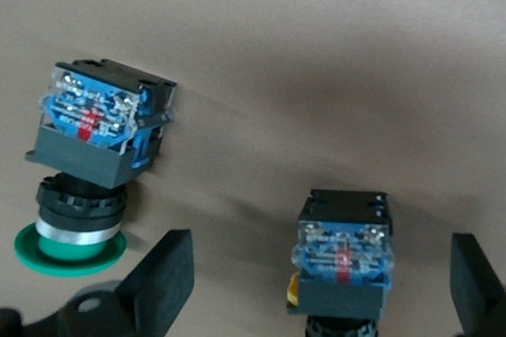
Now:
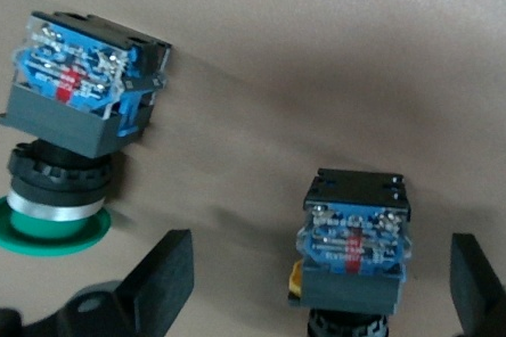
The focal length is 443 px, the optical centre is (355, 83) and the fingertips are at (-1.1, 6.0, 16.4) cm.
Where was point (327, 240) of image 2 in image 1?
[319, 254]
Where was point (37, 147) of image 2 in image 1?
[61, 180]
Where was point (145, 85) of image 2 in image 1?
[154, 121]
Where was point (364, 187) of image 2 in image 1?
[350, 205]
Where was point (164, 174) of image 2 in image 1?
[173, 198]
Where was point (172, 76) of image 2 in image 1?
[178, 111]
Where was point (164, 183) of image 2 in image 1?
[173, 206]
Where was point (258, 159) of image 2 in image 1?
[258, 180]
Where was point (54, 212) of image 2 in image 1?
[77, 237]
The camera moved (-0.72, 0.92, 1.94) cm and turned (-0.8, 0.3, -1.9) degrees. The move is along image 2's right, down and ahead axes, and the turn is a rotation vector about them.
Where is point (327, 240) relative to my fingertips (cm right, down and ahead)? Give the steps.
In image 1: (319, 254)
Lens distortion: small
Without the rotation = (319, 254) rotated by (0.8, -0.3, 1.9) degrees = (311, 246)
Shift in x = 311 - 327 = -16 px
Pixels from centre = 311 - 355 = -44 px
Depth = (focal length * move right - pixels from centre * move ahead) / shift = (443 * (-0.72) - (-44) * 1.94) / (-16) = (-318.96 - (-85.36)) / (-16) = -233.6 / (-16) = 14.6 cm
Right of the camera = (x - centre x) * depth / focal length = (327 - 355) * 14.6 / 443 = -0.9 cm
Down from the camera = (y - centre y) * depth / focal length = (240 - 83) * 14.6 / 443 = 5.2 cm
Offset = (right, down, depth) - fingertips = (-0.9, 5.2, 14.6) - (-1.1, 6.0, 16.4) = (0.2, -0.8, -1.8) cm
Between the fingers? yes
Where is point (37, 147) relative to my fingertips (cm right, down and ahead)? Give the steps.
In image 1: (61, 180)
Lens distortion: small
Without the rotation = (61, 180) rotated by (0.8, -0.3, 1.9) degrees = (56, 164)
Shift in x = 56 - 37 = 19 px
Pixels from centre = 56 - 355 = -299 px
Depth = (focal length * move right - pixels from centre * move ahead) / shift = (443 * (-0.72) - (-299) * 1.94) / 19 = (-318.96 - (-580.06)) / 19 = 261.1 / 19 = 13.7 cm
Right of the camera ≈ -10.0 cm
Down from the camera ≈ 2.0 cm
Offset = (right, down, depth) - fingertips = (-10.0, 2.0, 13.7) - (-1.1, 6.0, 16.4) = (-8.9, -4.0, -2.7) cm
Between the fingers? no
